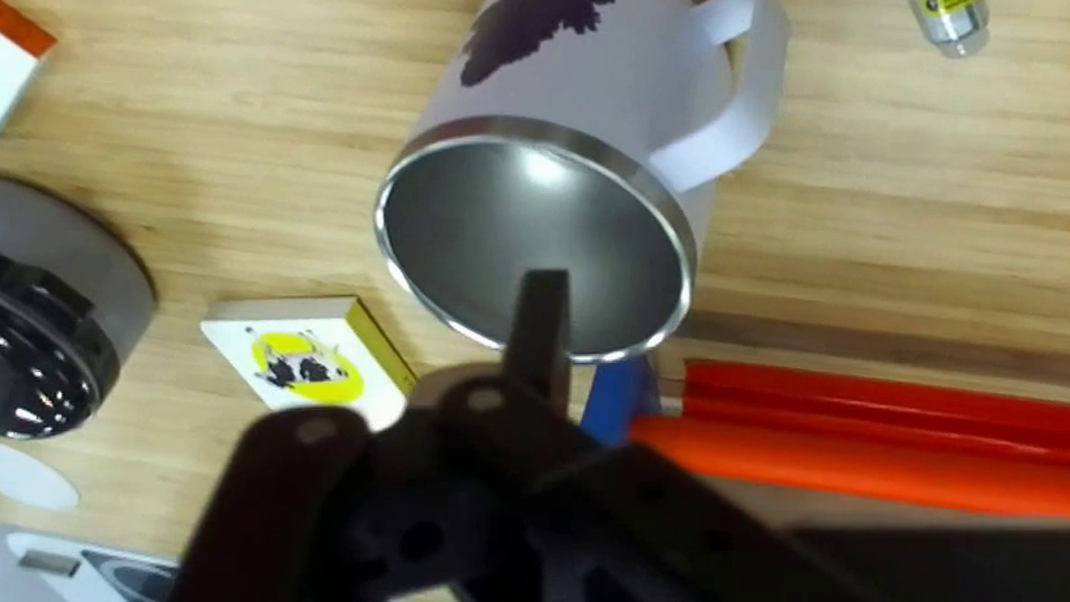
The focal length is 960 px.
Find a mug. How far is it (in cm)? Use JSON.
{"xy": [589, 122], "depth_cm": 24.2}
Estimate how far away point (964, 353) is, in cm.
41.6
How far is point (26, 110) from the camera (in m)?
0.414
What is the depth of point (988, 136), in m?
0.332
